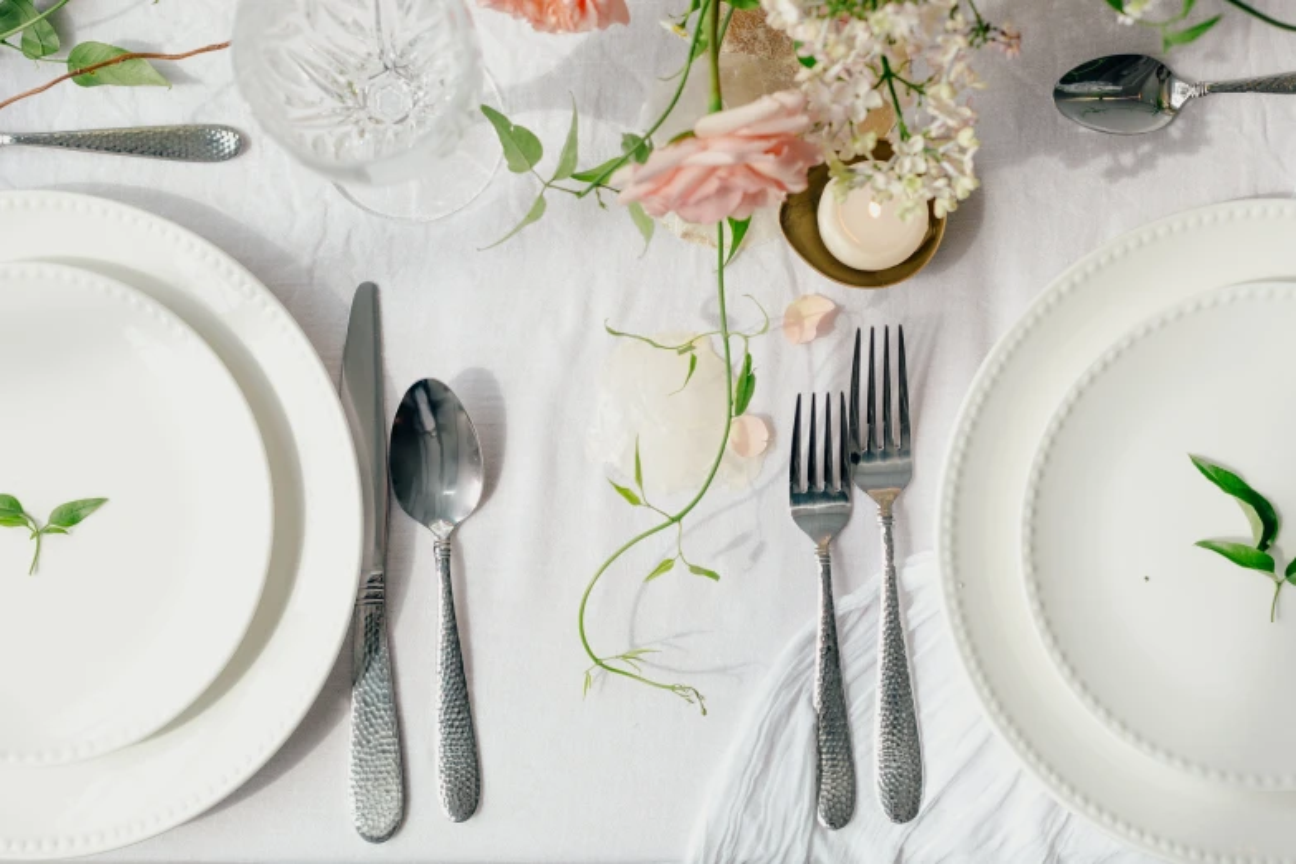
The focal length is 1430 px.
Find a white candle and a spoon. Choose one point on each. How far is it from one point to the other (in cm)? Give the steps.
White candle: at (868, 229), depth ≈ 57.6 cm
Spoon: at (441, 508), depth ≈ 60.1 cm
Offset across the image ≈ 20.9 cm
Depth offset = 60.1 - 57.6 = 2.5 cm
Straight-line distance = sqrt(offset across the image^2 + depth offset^2) = sqrt(20.9^2 + 2.5^2) = 21.0 cm
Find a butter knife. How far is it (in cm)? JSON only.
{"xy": [371, 595], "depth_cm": 60.1}
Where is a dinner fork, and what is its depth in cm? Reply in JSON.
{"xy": [894, 676], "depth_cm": 59.5}
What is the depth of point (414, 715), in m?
0.608
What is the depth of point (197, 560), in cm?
59.1
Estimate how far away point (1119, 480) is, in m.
0.570
